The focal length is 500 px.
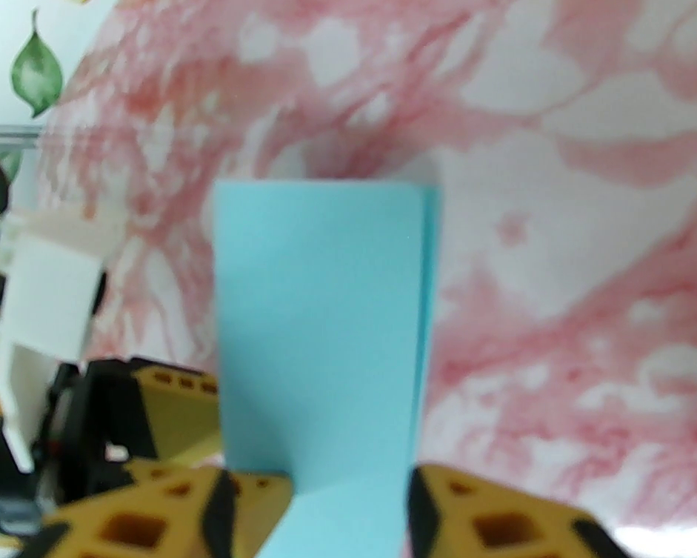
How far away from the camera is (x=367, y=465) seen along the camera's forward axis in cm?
17.2

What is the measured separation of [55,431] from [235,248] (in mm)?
102

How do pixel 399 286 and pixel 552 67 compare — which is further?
pixel 399 286

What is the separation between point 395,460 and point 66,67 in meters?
0.611

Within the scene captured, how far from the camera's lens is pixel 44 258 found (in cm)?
13.1

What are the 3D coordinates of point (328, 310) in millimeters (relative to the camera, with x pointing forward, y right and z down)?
(168, -7, 11)

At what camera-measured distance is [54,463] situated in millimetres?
149

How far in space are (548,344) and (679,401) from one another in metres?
0.043

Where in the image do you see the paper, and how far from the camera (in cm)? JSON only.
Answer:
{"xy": [320, 337], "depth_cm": 17.1}

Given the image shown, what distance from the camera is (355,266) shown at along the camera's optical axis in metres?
0.161

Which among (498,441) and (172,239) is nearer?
(498,441)

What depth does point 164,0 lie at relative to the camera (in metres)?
0.284

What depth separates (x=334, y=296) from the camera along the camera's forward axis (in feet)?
0.545

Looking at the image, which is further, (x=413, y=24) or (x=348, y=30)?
(x=348, y=30)

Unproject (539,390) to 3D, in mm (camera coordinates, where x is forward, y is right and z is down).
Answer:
(132, 55, 32)

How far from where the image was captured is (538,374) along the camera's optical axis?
13.2 centimetres

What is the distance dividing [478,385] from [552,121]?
3.18 inches

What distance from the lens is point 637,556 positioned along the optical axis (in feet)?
0.351
